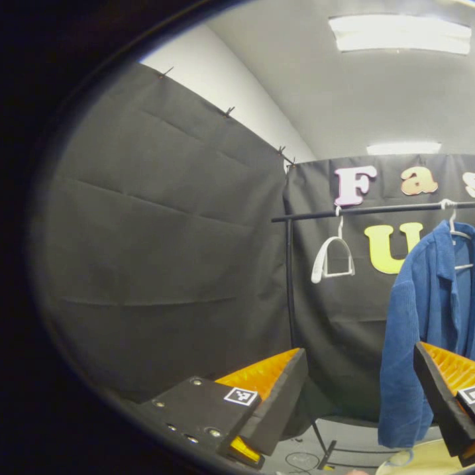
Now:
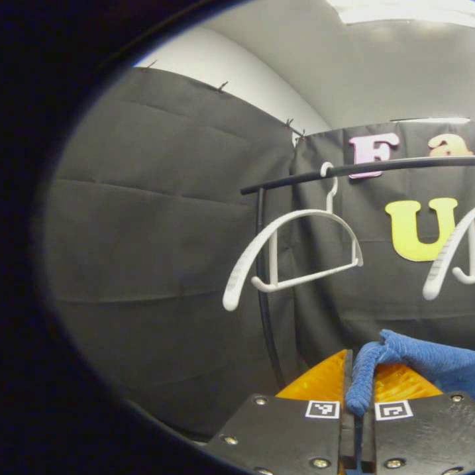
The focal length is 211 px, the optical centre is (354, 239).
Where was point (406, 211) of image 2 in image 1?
[381, 233]
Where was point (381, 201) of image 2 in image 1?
[361, 225]
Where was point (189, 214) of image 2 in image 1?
[206, 231]
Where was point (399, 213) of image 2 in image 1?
[376, 235]
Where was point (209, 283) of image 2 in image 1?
[223, 290]
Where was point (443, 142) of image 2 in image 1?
[413, 174]
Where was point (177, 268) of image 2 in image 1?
[197, 277]
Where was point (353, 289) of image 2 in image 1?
[339, 297]
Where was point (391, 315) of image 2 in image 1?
[370, 317]
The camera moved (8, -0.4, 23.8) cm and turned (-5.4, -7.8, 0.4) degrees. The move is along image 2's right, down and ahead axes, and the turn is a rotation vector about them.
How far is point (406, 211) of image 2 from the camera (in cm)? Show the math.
In image 1: (381, 233)
Lens distortion: too large to triangulate
Estimated depth ≈ 98.4 cm
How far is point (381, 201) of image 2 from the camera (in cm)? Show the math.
In image 1: (361, 225)
Lens distortion: too large to triangulate
Estimated depth ≈ 102.7 cm
